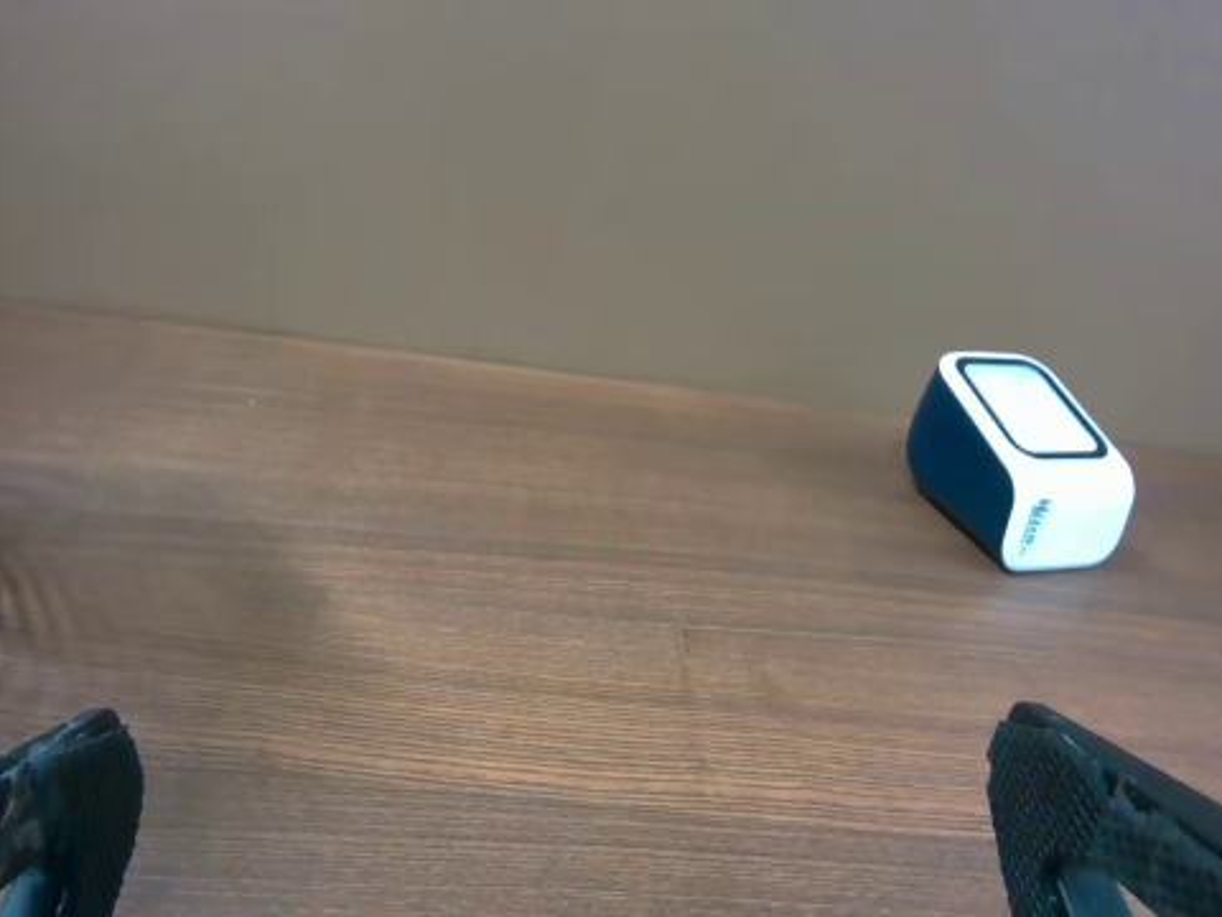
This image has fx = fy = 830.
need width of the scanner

14.3 cm

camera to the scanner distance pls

45.5 cm

